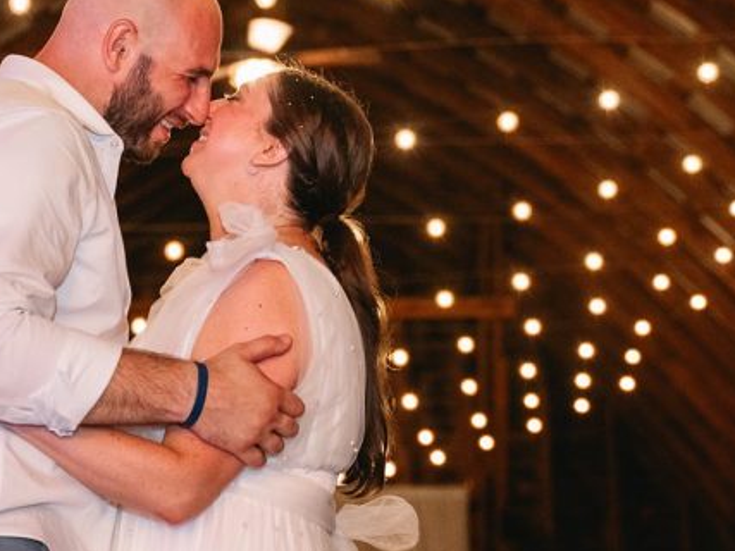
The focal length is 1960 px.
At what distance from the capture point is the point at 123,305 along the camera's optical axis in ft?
8.90

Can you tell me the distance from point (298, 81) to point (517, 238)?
17857 millimetres

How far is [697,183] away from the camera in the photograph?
50.9ft

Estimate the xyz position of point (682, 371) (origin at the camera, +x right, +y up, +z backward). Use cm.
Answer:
(292, -88, -1880)

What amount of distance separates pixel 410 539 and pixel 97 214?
1139 mm

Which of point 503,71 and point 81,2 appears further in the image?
point 503,71

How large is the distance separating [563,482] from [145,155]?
18.7 meters

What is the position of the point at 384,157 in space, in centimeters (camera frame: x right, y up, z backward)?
(18, 122, -2029)

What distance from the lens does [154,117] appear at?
278 cm

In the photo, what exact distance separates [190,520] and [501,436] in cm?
1700

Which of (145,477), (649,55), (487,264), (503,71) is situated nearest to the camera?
(145,477)

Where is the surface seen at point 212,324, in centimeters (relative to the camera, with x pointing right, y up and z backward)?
(-24, -8, -300)

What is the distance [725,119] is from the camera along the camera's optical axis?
15.6m

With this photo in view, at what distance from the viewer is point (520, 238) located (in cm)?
2112

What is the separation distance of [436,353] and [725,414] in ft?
13.1

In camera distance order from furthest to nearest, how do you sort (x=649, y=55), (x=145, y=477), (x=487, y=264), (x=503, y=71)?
1. (x=487, y=264)
2. (x=503, y=71)
3. (x=649, y=55)
4. (x=145, y=477)

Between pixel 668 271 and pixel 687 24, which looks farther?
pixel 668 271

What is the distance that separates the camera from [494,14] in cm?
1541

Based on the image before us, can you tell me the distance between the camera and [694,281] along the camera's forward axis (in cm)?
1695

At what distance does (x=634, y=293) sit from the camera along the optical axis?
18693 millimetres

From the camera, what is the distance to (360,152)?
3301 mm

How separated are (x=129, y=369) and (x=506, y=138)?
1406cm

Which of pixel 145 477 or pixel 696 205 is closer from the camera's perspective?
pixel 145 477
